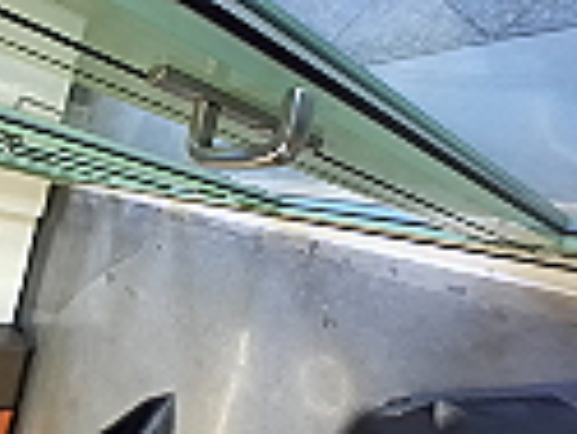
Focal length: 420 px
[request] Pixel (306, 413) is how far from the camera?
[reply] 154.9 centimeters or so.
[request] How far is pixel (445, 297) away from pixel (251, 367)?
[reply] Best guess: 90.6 centimeters.
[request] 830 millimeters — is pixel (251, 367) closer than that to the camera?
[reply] no
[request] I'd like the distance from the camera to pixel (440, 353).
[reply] Roughly 126.6 centimeters from the viewpoint.
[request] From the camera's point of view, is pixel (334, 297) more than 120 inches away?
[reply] no
